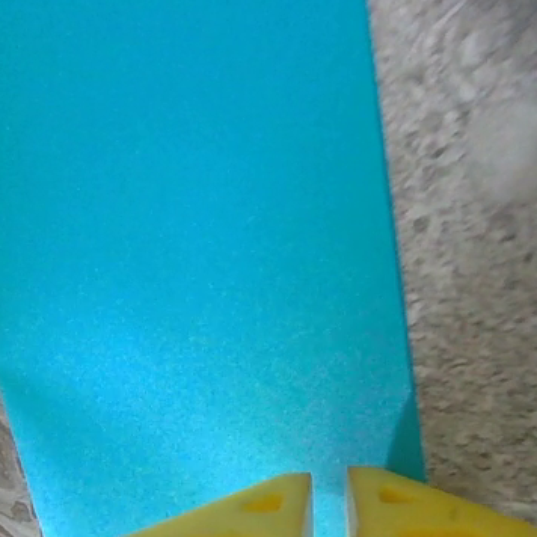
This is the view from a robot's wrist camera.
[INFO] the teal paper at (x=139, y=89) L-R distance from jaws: 3 cm to the left
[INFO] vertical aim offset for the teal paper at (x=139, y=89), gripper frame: 6 cm up
